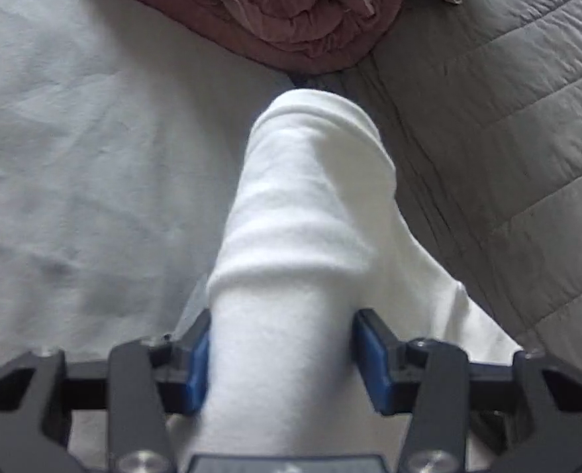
Query: how far is the surface at (519, 275) from the surface at (357, 143) in real life
In centimetres, please. Leave out the unit.
Result: 50.9
Query: Estimate depth: the surface at (0, 344). In centimetres, please. Leave out the unit.
Result: 22.8
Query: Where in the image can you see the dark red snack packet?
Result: not visible
Query: Quick one: depth of the folded white garment at (306, 227) in centimetres? Leave out the unit.
Result: 15.2
